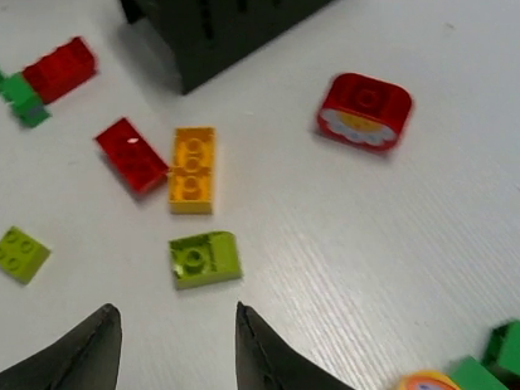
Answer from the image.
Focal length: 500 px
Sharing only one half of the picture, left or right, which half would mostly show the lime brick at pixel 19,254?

Left

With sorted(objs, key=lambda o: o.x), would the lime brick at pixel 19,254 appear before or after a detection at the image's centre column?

Before

